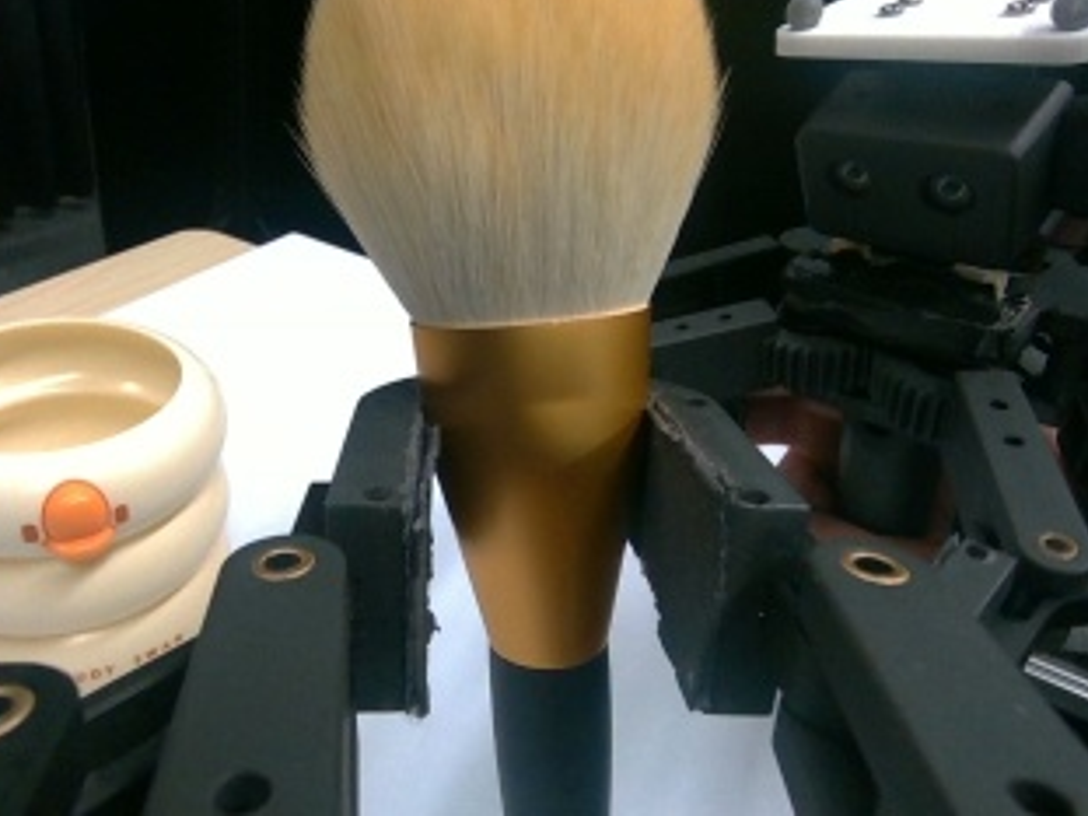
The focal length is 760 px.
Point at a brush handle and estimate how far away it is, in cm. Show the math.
Position in the image: (550, 702)
Opposite edges: (495, 733), (610, 733)
Apparent span = 610 − 495 = 115 px
True span ≈ 1.6 cm
Distance = focal length × true span ÷ apparent span = 760 × 1.6 ÷ 115 = 10.6 cm
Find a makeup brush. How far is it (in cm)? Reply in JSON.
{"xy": [509, 92], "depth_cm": 7.0}
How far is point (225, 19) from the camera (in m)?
1.233
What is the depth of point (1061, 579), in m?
0.107
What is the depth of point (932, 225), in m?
0.149
